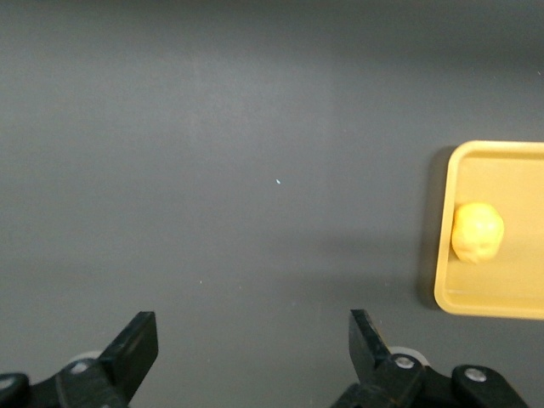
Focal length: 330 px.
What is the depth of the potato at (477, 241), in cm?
48.4
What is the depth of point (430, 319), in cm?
53.7
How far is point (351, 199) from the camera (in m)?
0.52
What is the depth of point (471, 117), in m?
0.49
